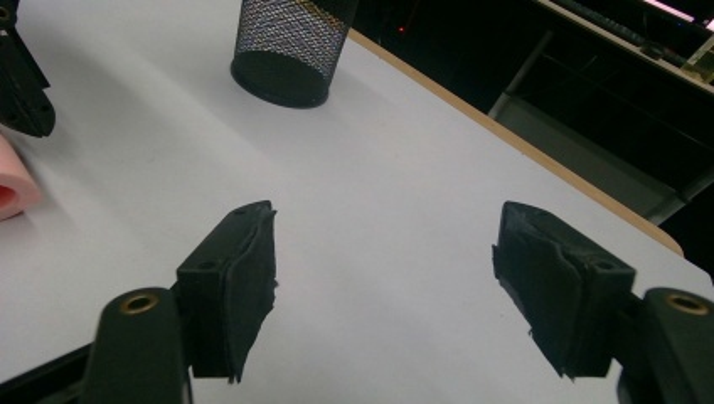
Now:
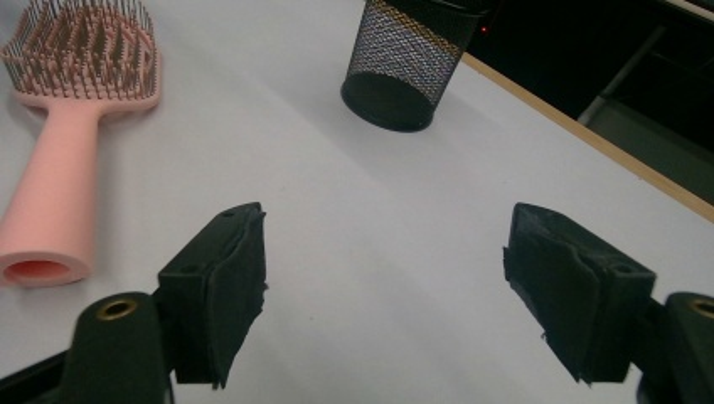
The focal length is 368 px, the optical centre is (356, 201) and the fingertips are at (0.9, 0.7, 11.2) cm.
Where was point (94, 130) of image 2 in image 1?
out of view
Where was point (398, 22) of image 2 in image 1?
[284, 1]
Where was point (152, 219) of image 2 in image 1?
out of view
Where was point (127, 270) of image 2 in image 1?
out of view
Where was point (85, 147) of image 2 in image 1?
out of view
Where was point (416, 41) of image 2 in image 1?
[305, 19]
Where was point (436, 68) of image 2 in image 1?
[327, 46]
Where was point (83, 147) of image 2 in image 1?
out of view
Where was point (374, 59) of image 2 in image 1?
[263, 37]
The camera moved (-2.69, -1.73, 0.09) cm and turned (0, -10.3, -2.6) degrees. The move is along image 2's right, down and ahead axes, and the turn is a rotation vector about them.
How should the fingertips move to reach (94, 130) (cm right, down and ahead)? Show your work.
Same point in image 1: out of view, so can't triangulate
Estimated depth ≈ 18.2 cm
Right of the camera ≈ -13.1 cm
Down from the camera ≈ -3.6 cm
From the fingertips = (right, down, depth) - fingertips = (-13.1, -3.6, 18.2) - (0.9, 0.7, 11.2) = (-14.0, -4.3, 7.0) cm
Between the fingers? no
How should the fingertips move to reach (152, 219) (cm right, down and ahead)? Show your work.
Same point in image 1: out of view, so can't triangulate
Estimated depth ≈ 17.7 cm
Right of the camera = (x - centre x) · depth / focal length = (152 - 356) · 17.7 / 368 = -9.8 cm
Down from the camera = (y - centre y) · depth / focal length = (219 - 201) · 17.7 / 368 = 0.9 cm
From the fingertips = (right, down, depth) - fingertips = (-9.8, 0.9, 17.7) - (0.9, 0.7, 11.2) = (-10.7, 0.2, 6.5) cm
Between the fingers? no
